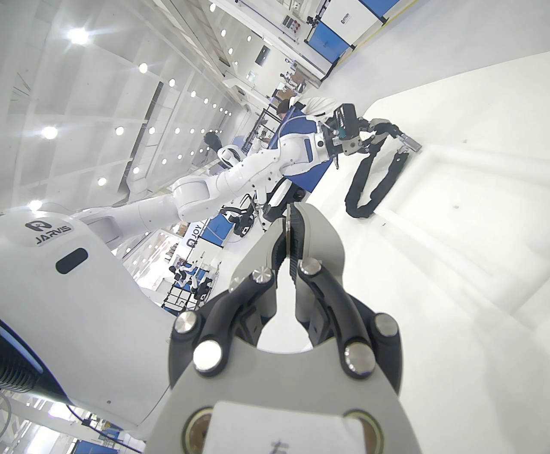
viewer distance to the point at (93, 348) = 32 centimeters
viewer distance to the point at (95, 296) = 35 centimeters
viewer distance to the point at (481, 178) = 29 centimeters
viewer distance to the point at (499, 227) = 24 centimeters
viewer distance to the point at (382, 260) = 38 centimeters
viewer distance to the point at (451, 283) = 27 centimeters
